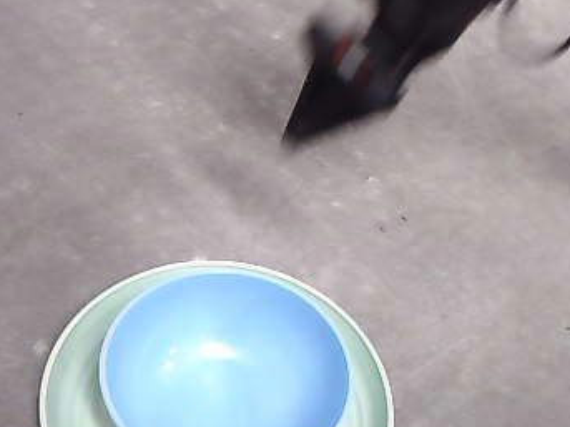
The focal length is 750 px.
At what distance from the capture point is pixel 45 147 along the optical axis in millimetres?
584

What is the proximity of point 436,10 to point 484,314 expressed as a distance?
0.713 feet

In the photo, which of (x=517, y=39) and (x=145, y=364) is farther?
(x=517, y=39)

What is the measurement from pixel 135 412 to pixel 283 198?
0.721 feet

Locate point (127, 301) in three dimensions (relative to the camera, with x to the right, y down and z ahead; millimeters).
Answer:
(-102, 57, 486)

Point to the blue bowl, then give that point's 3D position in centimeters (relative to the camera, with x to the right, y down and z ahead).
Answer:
(226,374), at (-3.6, 9.9, 45.7)

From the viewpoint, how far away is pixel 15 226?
0.521 metres

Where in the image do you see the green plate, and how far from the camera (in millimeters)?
(364, 422), 445 millimeters

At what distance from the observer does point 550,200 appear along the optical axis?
2.104 feet

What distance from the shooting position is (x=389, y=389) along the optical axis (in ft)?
1.506

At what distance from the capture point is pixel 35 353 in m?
0.453

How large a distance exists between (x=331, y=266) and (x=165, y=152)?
0.165 meters

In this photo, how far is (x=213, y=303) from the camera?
0.462 m

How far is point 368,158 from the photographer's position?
63.9 centimetres

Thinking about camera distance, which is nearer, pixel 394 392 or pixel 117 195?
pixel 394 392

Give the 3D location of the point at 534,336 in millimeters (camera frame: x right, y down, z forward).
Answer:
(178, 88, 529)

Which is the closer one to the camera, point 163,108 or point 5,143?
point 5,143

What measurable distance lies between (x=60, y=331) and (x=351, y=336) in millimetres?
185

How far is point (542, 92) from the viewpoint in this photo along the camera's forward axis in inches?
29.94
